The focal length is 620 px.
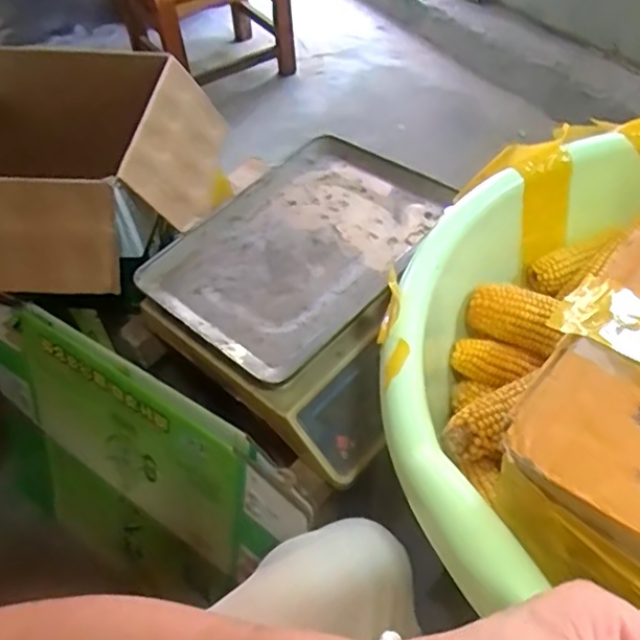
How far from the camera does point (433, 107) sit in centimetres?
162.9

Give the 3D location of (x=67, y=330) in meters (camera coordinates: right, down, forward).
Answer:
(-0.312, 0.014, 0.764)

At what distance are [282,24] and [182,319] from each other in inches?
47.92

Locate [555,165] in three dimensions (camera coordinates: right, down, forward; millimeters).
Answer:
(229, -150, 601)

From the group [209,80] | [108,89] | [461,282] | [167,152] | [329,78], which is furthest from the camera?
[329,78]

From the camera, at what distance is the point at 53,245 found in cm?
69.2

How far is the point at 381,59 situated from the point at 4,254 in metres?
1.360

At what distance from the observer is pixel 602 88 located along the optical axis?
61.90 inches

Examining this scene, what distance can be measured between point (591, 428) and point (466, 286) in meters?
0.253

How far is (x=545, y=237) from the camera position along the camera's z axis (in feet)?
2.122

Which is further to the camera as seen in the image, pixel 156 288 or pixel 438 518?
pixel 156 288

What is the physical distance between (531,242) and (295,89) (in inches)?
51.55

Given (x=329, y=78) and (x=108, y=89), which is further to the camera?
(x=329, y=78)

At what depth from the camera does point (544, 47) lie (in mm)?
1638

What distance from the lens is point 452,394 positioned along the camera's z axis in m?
0.592

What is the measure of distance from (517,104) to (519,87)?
0.137 meters

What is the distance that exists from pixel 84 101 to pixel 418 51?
1145 mm

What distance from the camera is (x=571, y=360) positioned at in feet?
1.260

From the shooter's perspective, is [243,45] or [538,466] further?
[243,45]

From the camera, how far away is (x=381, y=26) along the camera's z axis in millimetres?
1880

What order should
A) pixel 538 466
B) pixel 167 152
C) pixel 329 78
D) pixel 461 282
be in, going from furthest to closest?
pixel 329 78 > pixel 167 152 > pixel 461 282 > pixel 538 466

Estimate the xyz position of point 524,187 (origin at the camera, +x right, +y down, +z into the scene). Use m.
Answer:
(0.198, -0.128, 0.598)

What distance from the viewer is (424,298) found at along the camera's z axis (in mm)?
518
